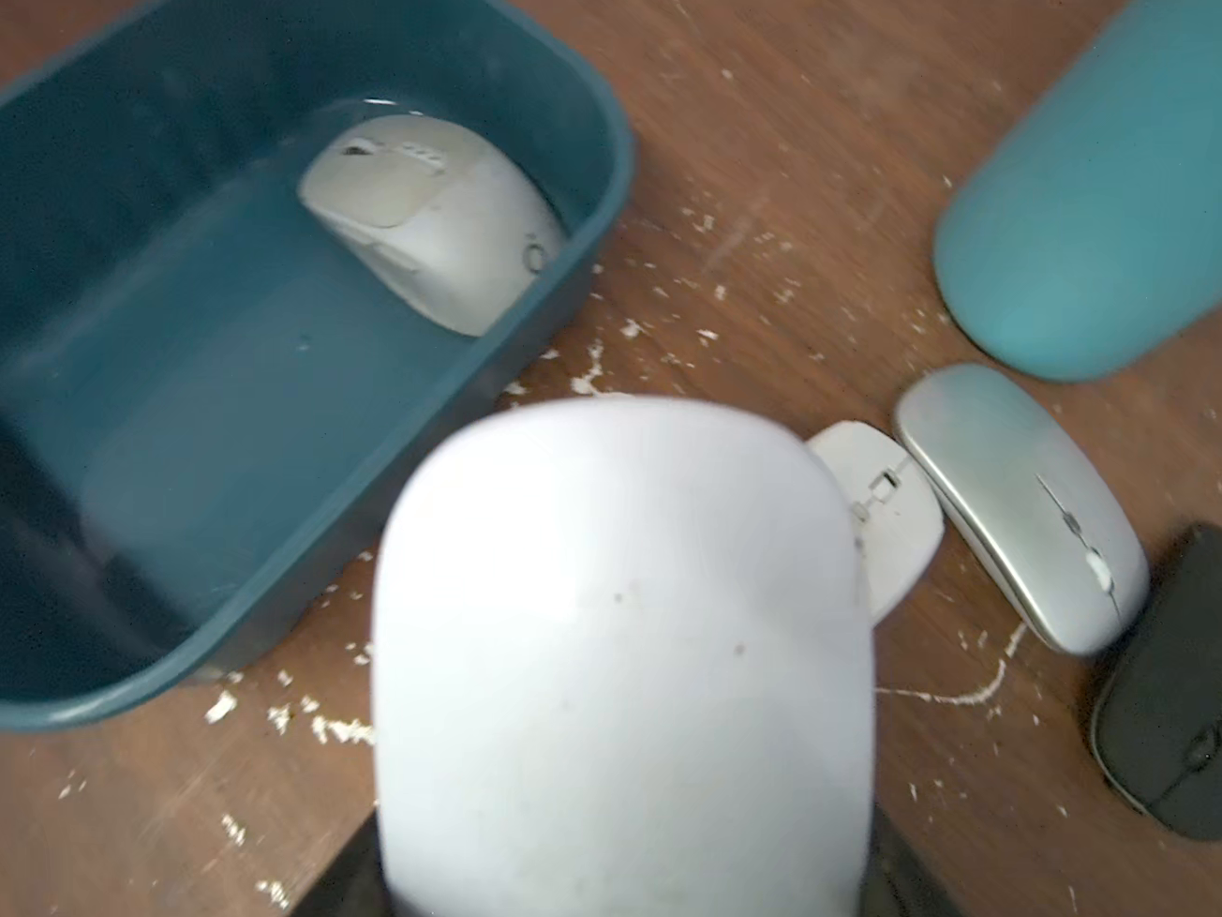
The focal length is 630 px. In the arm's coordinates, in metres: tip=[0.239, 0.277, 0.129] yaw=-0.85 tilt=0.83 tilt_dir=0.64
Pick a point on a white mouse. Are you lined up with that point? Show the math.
White mouse: at (618, 697)
Where the gripper would land, going straight down: (618, 827)
Error right in the picture ~ -0.004 m
Error up in the picture ~ 0.017 m
Picture right, in the arm's axes = (cos(yaw), sin(yaw)) = (cos(-0.85), sin(-0.85)) = (0.660, -0.751)
Picture up, in the arm's axes = (-sin(yaw), cos(yaw)) = (0.751, 0.660)
Move = error right * picture right + error up * picture up = -0.004 * (0.660, -0.751) + 0.017 * (0.751, 0.660) = (0.010, 0.014) m
New position = tip + move = (0.239, 0.277) + (0.010, 0.014) = (0.249, 0.291) m
Length of the move = sqrt(0.010**2 + 0.014**2) = 0.017 m
Lined up (within 0.02 m)? 0.017 < 0.02, so yes
